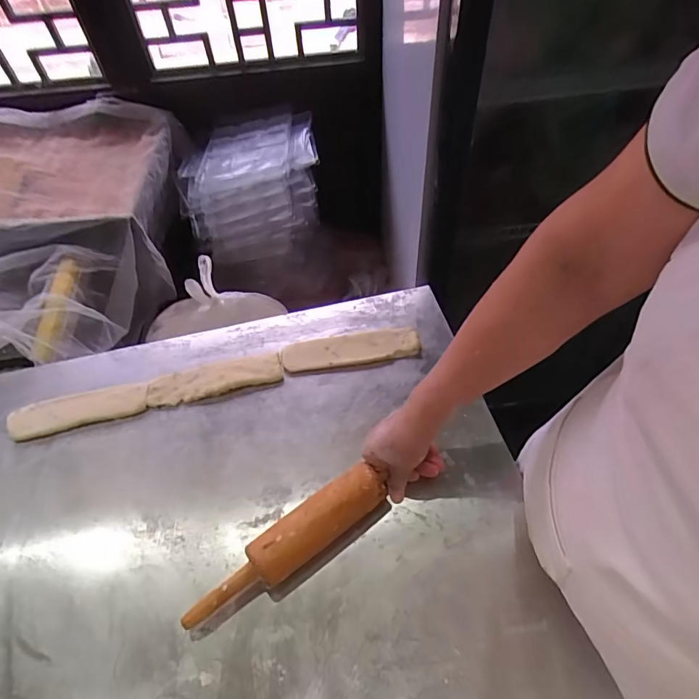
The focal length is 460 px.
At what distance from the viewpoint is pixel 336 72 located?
1078 mm

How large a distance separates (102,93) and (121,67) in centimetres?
7.5

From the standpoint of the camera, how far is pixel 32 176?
100.8cm

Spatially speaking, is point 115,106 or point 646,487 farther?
point 115,106

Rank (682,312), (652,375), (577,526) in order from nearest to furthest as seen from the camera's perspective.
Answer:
1. (682,312)
2. (652,375)
3. (577,526)

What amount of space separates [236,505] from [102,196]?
73.5 cm

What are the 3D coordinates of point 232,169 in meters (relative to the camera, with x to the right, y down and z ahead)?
(-0.268, -0.412, 1.046)

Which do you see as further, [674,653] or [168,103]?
[168,103]

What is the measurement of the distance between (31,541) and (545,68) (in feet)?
3.07

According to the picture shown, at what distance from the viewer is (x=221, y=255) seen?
1.13 metres

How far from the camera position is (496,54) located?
592mm

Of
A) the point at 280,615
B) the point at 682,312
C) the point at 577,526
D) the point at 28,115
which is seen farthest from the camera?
the point at 28,115

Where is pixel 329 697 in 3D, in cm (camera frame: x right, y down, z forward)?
(-2.0, 34.9, 45.9)

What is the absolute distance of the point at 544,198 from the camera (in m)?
0.88

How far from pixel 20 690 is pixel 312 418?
0.42 m

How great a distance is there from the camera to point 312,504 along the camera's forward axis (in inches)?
20.88

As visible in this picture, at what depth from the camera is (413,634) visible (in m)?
0.49

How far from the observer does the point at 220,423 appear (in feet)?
2.13

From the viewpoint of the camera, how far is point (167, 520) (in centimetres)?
57.7

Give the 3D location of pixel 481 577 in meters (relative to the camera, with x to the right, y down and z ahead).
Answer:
(0.152, 0.262, 0.525)

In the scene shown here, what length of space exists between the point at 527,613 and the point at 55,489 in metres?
0.60

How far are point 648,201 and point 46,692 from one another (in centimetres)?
69.4

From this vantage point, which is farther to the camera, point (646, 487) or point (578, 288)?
point (578, 288)
